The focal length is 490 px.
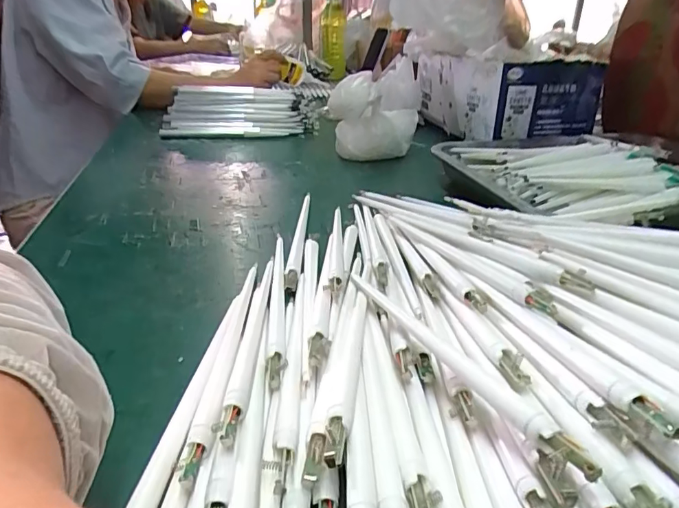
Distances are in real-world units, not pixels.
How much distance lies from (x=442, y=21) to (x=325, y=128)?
0.821 feet

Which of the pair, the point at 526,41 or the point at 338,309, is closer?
the point at 338,309

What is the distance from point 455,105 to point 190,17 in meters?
1.914

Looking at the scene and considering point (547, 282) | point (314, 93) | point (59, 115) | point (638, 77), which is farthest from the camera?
point (314, 93)

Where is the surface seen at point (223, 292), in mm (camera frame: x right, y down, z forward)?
(-86, 28, 363)

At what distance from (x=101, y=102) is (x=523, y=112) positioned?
78.1 centimetres

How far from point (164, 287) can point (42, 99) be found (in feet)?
2.843

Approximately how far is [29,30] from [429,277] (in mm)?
990

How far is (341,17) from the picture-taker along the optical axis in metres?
1.539

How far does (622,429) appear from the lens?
0.192m

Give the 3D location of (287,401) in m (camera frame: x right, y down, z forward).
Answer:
(-0.026, 0.075, 0.249)

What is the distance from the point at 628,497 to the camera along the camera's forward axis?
17.5 centimetres

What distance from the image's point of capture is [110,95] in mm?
938

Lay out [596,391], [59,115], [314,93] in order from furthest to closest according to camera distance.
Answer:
[314,93] > [59,115] > [596,391]

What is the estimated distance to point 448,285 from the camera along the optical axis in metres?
0.324

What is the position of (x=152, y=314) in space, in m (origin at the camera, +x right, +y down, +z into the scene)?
(-0.126, 0.041, 0.330)

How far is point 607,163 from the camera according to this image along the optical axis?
19.21 inches

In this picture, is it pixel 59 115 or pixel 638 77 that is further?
pixel 59 115

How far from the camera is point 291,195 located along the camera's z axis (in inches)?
21.55

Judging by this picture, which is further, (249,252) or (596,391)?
(249,252)

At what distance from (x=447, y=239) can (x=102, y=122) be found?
880 mm

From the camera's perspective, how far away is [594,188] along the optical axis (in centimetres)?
46.6

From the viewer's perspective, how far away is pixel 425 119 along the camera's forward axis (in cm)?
87.1
